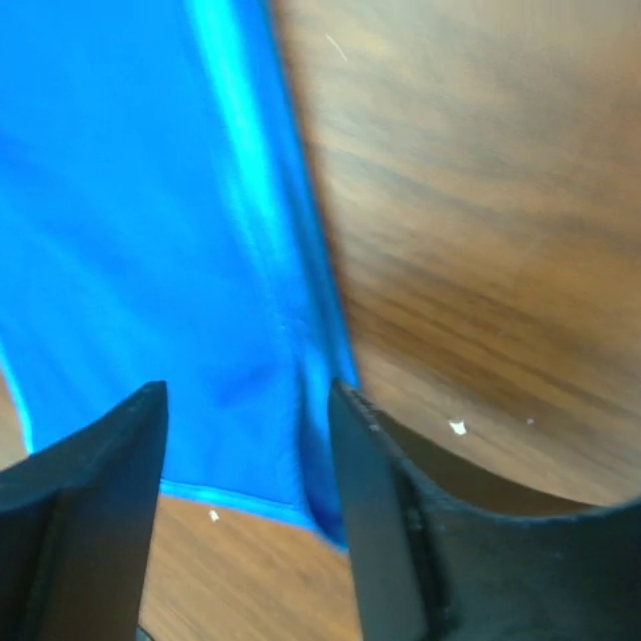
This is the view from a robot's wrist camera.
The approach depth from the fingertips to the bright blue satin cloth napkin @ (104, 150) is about 10.4cm.
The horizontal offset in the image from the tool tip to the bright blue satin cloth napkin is 5.6cm to the left.
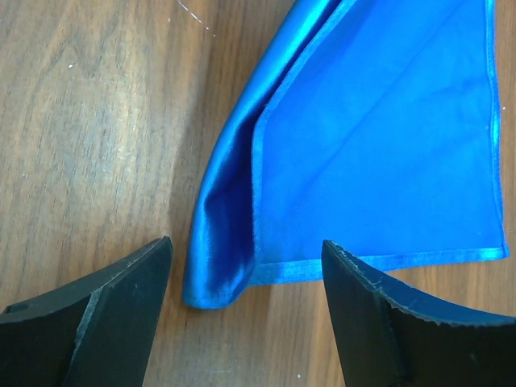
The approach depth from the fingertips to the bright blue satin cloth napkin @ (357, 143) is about 7.8cm.
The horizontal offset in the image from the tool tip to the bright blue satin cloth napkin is 6.9cm to the right.
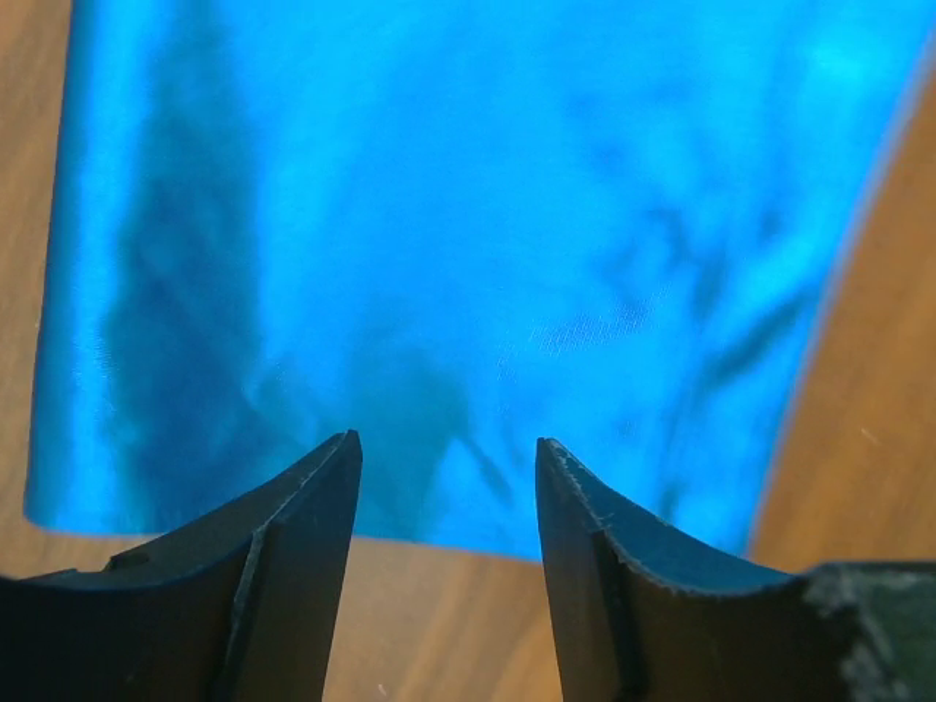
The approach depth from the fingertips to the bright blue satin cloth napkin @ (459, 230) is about 7.7cm.
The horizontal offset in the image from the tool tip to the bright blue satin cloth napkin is 0.3cm to the right.
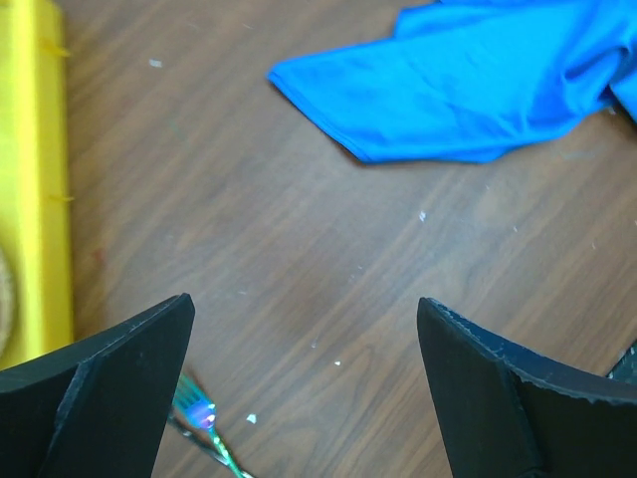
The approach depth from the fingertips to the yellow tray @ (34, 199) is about 12.4cm.
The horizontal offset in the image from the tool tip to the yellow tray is 19.6cm to the left.
